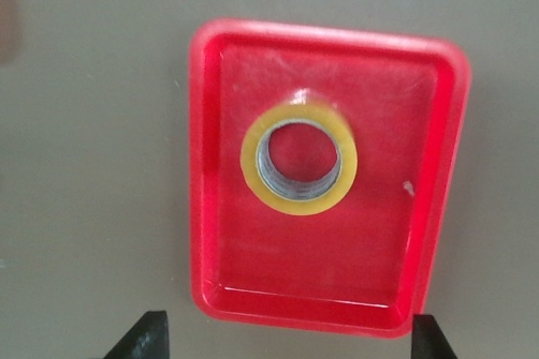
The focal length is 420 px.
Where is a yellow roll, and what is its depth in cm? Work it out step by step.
Position in the image: (291, 197)
Endpoints: (241, 158), (357, 158)
Apparent size = 357 - 241 = 116 px
Real size ≈ 11.1 cm
Distance = focal length × real size / apparent size = 420 × 11.1 / 116 = 40.2 cm
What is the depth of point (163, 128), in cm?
44.6
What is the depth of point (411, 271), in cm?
46.8
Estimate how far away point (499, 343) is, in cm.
51.0
